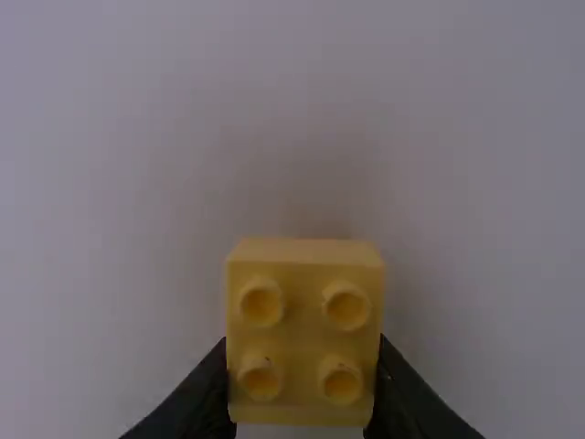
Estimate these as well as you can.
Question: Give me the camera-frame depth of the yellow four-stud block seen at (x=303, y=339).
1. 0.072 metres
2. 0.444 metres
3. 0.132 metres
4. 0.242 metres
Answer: 1. 0.072 metres

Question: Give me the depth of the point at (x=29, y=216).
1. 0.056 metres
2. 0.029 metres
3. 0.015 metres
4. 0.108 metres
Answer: 4. 0.108 metres

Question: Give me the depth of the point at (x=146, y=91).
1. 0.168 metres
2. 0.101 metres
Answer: 2. 0.101 metres

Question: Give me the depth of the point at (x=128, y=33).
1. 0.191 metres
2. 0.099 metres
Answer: 2. 0.099 metres

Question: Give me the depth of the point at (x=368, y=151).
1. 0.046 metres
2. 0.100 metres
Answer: 2. 0.100 metres

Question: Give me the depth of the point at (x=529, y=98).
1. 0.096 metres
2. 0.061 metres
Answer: 1. 0.096 metres

